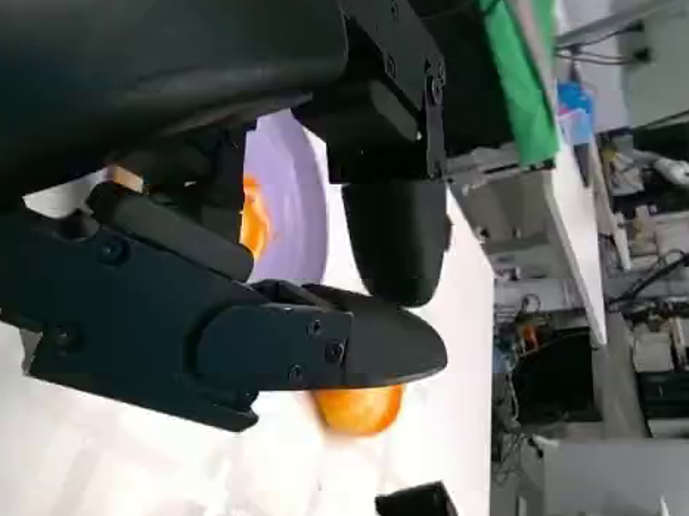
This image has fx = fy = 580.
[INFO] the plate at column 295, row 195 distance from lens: 0.43 meters
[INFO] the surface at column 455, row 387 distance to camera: 0.68 meters
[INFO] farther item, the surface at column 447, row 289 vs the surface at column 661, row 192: the surface at column 661, row 192
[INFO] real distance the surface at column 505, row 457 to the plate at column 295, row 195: 2.62 meters
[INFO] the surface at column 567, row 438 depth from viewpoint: 3.08 meters
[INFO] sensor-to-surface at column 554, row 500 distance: 2.93 meters
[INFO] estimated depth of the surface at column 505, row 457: 2.73 meters
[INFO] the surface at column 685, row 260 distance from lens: 2.15 meters
